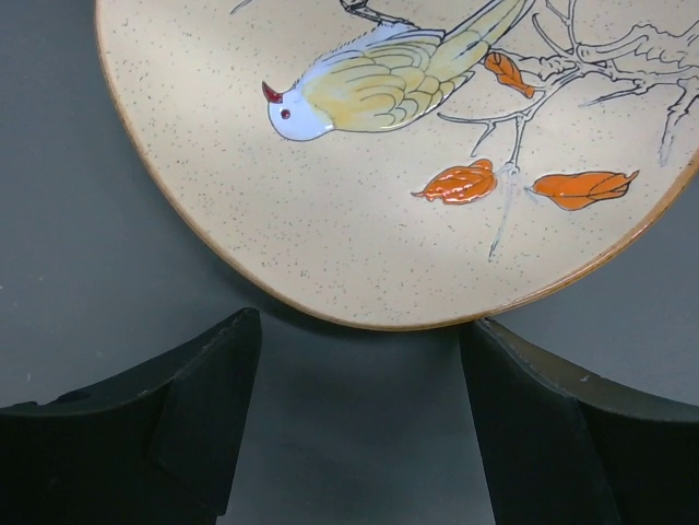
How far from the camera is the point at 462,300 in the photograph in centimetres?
13.0

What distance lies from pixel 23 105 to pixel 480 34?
0.173m

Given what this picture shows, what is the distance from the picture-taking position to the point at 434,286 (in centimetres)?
13.3

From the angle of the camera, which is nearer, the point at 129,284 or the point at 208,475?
the point at 208,475

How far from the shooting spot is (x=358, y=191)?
0.473ft

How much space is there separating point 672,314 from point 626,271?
0.022 metres

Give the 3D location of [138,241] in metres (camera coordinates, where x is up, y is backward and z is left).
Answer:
(0.008, -0.157, 0.080)

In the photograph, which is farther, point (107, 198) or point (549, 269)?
point (107, 198)

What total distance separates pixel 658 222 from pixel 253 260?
14.8cm

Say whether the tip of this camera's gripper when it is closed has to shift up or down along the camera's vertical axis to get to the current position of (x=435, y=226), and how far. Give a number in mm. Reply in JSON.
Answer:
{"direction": "up", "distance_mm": 31}

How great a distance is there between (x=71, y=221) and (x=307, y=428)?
0.116 m

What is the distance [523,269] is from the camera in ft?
0.428

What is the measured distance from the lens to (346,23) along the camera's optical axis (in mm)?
150

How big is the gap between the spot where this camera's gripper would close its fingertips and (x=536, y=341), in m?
0.066

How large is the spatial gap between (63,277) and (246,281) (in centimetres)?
6.8

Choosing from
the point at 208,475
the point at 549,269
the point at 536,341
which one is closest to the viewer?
the point at 208,475

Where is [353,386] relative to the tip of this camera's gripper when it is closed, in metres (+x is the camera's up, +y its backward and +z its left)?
(-0.025, -0.002, 0.002)

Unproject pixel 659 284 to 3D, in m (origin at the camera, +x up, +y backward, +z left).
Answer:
(-0.008, -0.156, -0.112)

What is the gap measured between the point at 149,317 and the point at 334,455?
0.083m

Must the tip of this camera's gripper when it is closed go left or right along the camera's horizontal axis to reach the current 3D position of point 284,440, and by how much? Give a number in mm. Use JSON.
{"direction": "left", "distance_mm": 26}

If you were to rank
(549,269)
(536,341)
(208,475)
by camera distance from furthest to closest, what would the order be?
(536,341) > (549,269) > (208,475)

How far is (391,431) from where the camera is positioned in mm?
150

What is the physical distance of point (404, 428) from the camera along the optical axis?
0.150m

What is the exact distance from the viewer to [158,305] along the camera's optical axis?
15.4cm

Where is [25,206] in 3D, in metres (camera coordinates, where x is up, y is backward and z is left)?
(0.021, -0.158, 0.124)

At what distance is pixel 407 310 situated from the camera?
130 mm
